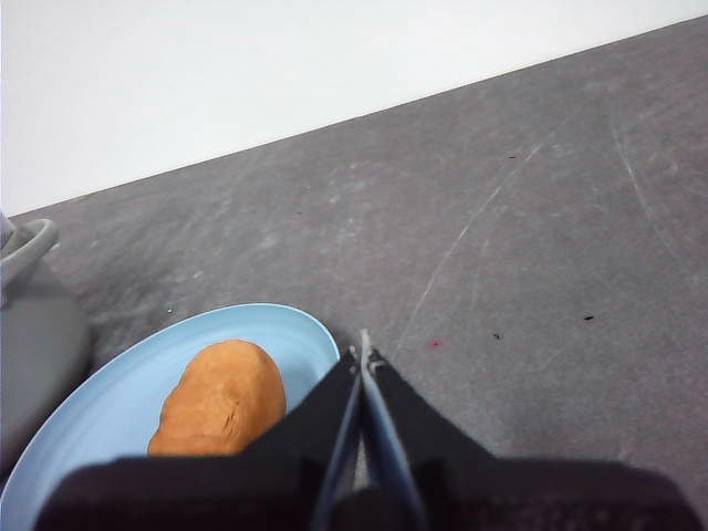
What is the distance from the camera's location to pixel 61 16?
71.0 centimetres

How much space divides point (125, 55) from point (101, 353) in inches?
20.30

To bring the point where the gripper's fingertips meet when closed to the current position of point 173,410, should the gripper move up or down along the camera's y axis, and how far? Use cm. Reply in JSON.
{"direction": "down", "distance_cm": 4.6}

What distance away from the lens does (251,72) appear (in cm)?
74.2

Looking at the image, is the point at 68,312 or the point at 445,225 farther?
the point at 445,225

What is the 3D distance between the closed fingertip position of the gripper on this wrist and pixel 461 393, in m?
0.158

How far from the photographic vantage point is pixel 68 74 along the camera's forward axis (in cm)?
75.6

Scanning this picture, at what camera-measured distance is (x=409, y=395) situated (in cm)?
10.1

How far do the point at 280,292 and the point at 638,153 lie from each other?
32.5cm

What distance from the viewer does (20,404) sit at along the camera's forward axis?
0.312 meters

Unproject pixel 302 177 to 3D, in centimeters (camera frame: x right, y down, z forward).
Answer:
(-7.5, -10.8, 61.9)

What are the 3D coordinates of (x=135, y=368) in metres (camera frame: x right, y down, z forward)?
(-0.161, 0.074, 0.354)

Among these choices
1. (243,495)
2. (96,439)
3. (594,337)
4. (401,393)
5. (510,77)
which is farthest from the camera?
(510,77)

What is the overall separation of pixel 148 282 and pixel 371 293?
0.254 meters

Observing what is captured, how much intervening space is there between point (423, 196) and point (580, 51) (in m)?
0.407

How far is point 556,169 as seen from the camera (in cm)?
44.4

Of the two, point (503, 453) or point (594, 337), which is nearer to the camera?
point (503, 453)

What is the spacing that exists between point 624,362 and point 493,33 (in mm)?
576

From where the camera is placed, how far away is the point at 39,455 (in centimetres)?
30.0

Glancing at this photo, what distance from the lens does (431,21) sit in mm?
693

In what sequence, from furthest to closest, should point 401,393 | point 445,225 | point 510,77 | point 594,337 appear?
point 510,77 > point 445,225 > point 594,337 > point 401,393

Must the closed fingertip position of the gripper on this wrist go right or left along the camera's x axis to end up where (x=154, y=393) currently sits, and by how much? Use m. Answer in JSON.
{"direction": "left", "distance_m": 0.143}

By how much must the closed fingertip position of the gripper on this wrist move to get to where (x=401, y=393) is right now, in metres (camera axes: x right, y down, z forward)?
(0.008, 0.000, -0.032)

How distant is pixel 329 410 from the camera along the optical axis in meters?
0.093

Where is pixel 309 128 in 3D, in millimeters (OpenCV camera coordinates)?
(-84, -213, 785)

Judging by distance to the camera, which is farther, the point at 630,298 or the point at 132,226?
the point at 132,226

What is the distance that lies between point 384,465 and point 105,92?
0.840m
